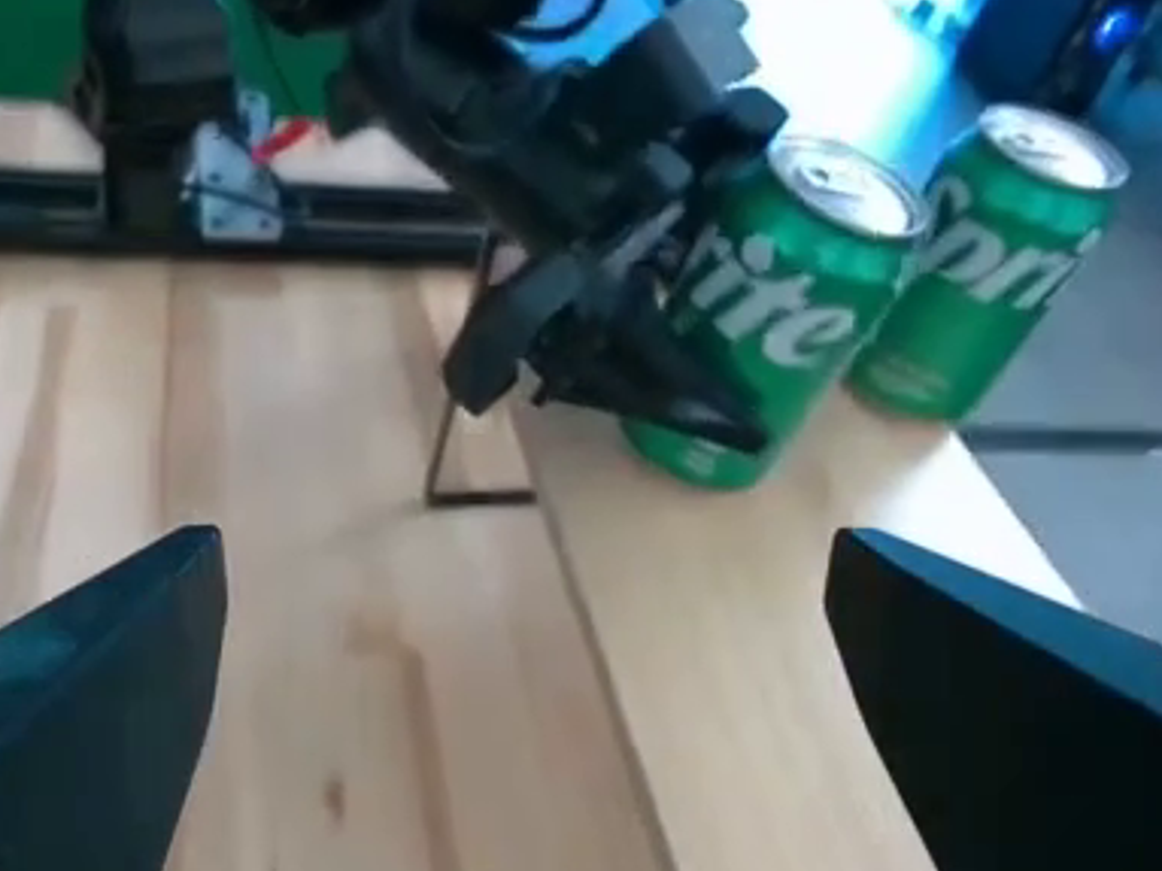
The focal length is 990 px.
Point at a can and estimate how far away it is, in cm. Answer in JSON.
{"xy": [799, 265], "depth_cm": 30.2}
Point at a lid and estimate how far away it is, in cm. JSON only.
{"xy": [1042, 141], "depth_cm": 35.7}
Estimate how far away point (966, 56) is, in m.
3.39
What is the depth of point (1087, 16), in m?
3.02
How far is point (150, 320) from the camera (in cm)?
60.3
